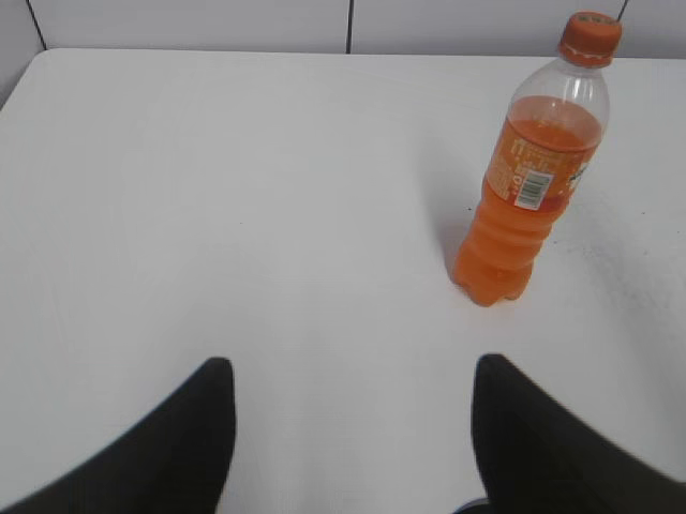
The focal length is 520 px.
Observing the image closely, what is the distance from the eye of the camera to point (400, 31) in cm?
62.8

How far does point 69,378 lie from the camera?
32.7 cm

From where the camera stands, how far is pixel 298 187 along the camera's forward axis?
460mm

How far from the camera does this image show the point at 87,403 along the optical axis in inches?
12.49

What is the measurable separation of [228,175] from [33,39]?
31.7cm

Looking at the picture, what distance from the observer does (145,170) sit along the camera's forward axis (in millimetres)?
464

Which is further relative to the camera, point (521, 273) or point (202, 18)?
point (202, 18)

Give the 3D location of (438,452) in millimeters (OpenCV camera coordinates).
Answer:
(54, 123, 309)

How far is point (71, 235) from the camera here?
1.333 ft

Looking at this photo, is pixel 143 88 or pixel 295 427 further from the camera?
pixel 143 88

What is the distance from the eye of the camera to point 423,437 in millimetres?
314

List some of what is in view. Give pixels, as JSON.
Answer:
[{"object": "cap", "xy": [590, 36]}]

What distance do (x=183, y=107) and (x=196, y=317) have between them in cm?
26.1

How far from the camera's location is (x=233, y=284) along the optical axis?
0.383 metres

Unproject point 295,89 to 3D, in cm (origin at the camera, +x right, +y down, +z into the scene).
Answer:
(-5.5, -16.5, 56.9)

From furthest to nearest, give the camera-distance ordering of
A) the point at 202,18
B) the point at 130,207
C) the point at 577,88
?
the point at 202,18 > the point at 130,207 > the point at 577,88

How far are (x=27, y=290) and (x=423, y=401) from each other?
0.921 ft

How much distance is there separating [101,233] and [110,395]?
14.1cm
